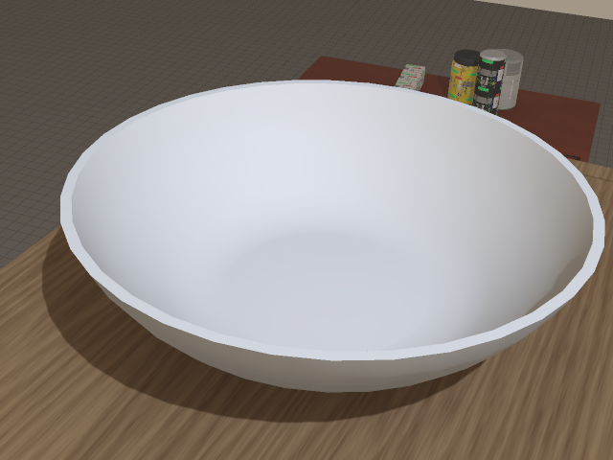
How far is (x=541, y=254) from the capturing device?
0.844 ft

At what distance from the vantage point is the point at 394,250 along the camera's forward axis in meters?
0.290

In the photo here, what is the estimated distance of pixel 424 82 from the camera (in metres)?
1.966

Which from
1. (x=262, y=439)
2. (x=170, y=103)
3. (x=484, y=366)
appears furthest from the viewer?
(x=170, y=103)

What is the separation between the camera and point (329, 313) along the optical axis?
261mm

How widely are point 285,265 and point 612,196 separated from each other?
13.4 centimetres

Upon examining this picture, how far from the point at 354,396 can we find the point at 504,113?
1.680 metres

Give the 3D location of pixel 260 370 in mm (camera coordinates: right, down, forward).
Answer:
(-10, 32, 200)

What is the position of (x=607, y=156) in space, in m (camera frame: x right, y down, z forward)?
(0.988, -0.240, 2.911)

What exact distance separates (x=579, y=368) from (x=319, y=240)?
0.092 metres

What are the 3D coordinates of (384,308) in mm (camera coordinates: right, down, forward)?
(23, 23, 264)

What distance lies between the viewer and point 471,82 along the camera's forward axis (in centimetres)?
183.6

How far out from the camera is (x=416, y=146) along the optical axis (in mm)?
307

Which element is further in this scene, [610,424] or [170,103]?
[170,103]

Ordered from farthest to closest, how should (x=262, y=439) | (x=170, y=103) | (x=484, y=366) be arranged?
(x=170, y=103) > (x=484, y=366) > (x=262, y=439)

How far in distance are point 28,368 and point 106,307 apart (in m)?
0.032

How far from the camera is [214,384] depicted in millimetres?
240

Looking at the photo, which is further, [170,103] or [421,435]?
[170,103]

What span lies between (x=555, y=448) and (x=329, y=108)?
5.64 inches

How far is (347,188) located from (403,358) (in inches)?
4.98

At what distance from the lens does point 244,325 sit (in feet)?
0.837

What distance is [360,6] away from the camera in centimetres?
410.4

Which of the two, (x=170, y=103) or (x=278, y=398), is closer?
(x=278, y=398)
